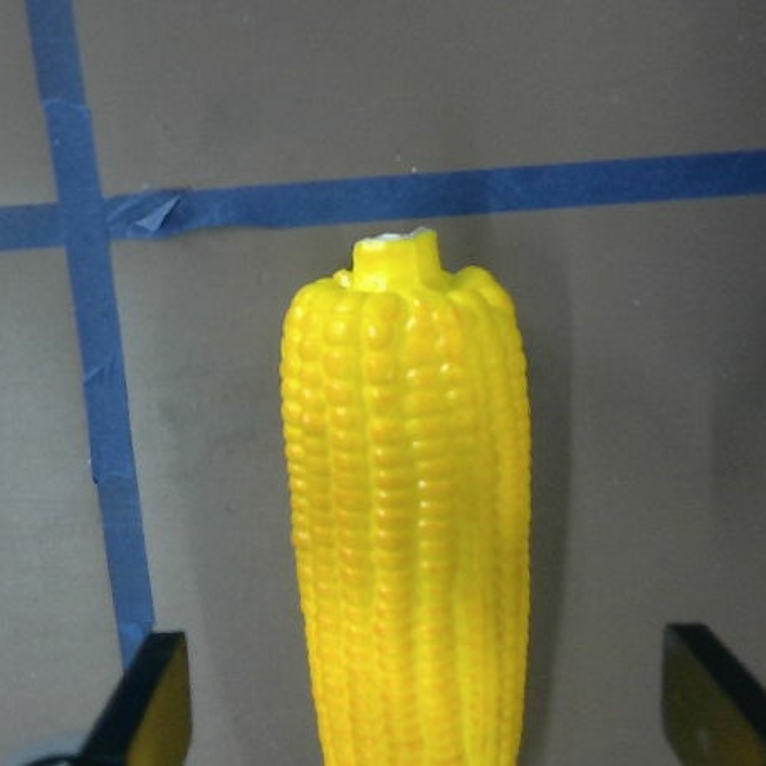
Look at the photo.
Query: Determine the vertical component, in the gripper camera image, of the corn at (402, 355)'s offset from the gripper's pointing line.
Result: Up 2.4 in
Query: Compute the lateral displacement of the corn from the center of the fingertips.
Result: Left 0.2 in
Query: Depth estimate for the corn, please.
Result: About 5.7 in
